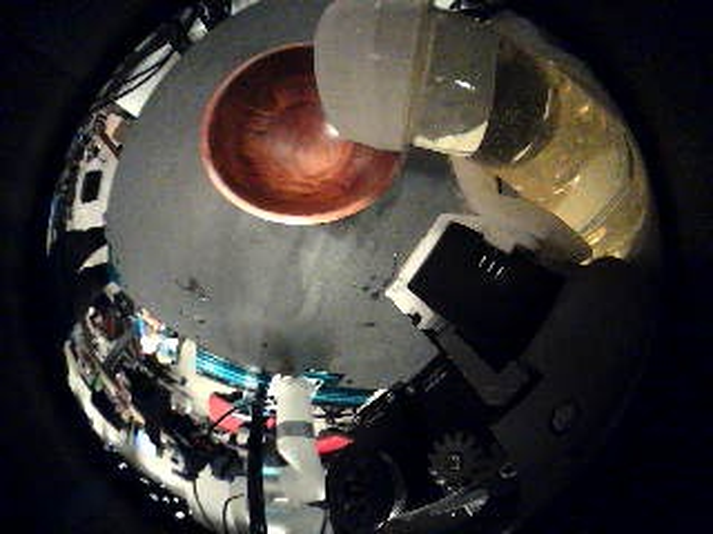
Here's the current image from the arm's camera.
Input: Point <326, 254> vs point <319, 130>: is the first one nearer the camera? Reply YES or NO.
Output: NO
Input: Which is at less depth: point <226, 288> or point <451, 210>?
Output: point <226, 288>
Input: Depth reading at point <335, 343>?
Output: 29.3cm
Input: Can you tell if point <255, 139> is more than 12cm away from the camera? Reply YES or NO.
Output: YES
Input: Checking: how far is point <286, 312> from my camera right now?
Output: 25.8cm
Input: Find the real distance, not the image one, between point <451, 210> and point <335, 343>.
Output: 31.5cm
